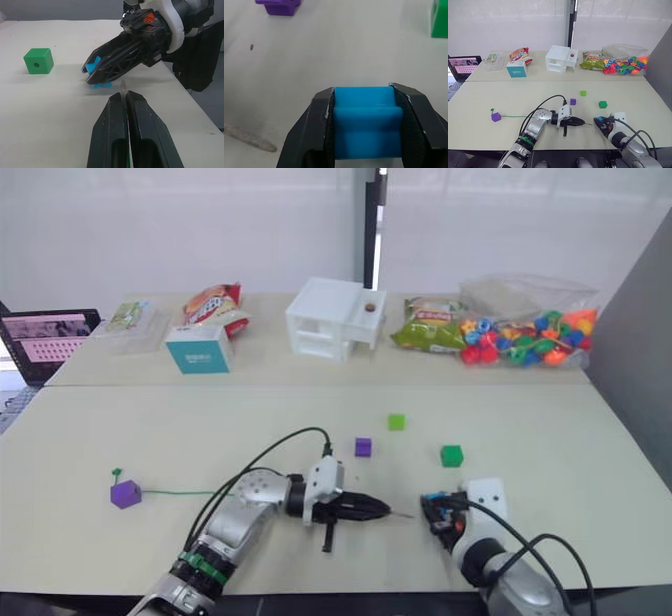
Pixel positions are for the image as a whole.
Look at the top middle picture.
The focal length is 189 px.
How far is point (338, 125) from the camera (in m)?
0.08
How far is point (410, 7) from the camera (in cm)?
15.9
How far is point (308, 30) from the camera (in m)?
0.17
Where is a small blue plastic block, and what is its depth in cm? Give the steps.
Pixel: (367, 122)
Edges: (367, 87), (369, 158)
Size in pixels = √((369 − 367)² + (158 − 87)²) = 71 px
True size ≈ 3.1 cm
Depth = focal length × true size ÷ size in pixels = 189 × 3.1 ÷ 71 = 8.3 cm
